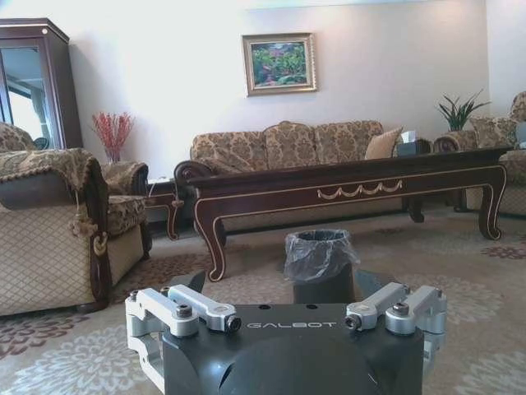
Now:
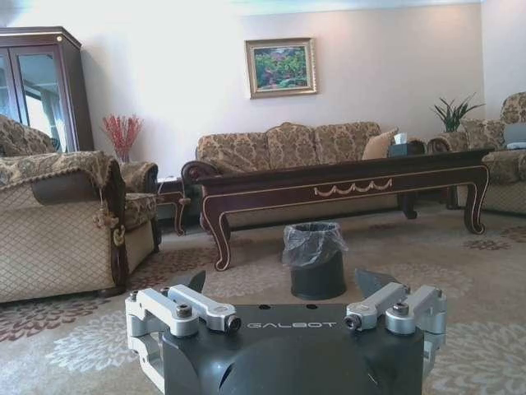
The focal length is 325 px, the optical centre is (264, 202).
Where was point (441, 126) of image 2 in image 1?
[446, 125]
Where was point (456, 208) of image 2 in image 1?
[465, 211]
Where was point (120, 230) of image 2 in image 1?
[101, 237]
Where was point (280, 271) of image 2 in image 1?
[281, 283]
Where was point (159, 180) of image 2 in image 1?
[149, 181]
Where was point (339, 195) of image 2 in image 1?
[344, 198]
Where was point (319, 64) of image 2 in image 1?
[319, 61]
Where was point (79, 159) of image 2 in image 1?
[51, 157]
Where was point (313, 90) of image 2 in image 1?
[313, 87]
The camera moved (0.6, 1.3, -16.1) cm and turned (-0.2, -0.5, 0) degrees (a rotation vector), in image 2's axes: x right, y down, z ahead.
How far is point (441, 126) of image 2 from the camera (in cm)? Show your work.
In image 1: (446, 125)
Lens distortion: small
With the camera's turn undone = (446, 125) rotated by (0.2, 0.5, 0) degrees = (450, 123)
Parallax in x = 450 - 441 = 9 px, too small to triangulate
Depth by eye ~ 403.9 cm
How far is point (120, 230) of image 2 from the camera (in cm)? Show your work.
In image 1: (101, 237)
Lens distortion: small
With the camera's turn undone = (101, 237) rotated by (0.2, 0.5, 0) degrees = (105, 236)
Parallax in x = 105 - 120 = -15 px
Pixels from centre = 105 - 264 = -159 px
Depth = (focal length * move right - pixels from centre * move ahead) / parallax = (325 * 0.6 - (-159) * (-16.1)) / (-15) = (195 - 2559.9) / (-15) = -2364.9 / (-15) = 157.7 cm
